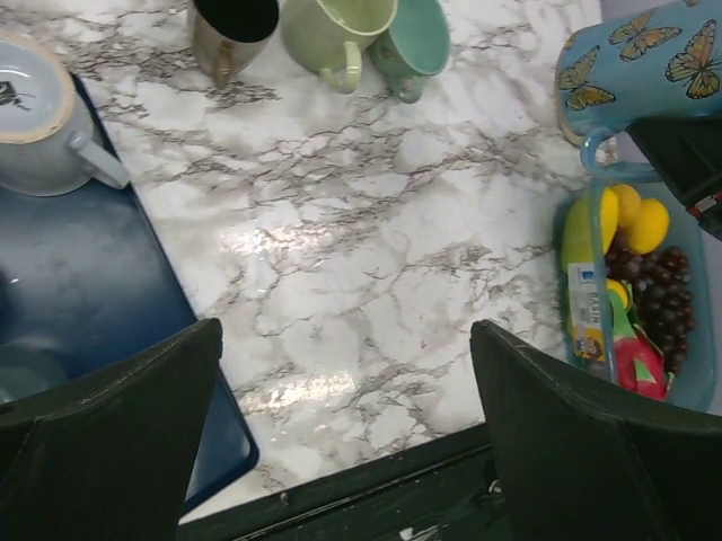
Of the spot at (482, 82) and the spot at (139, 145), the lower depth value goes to the spot at (139, 145).
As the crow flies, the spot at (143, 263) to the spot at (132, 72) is 6.4 inches.
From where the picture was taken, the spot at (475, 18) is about 22.3 inches away.
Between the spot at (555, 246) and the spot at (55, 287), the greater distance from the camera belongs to the spot at (555, 246).
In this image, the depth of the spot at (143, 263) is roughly 14.4 inches.
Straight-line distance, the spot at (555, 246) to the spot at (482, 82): 9.5 inches.
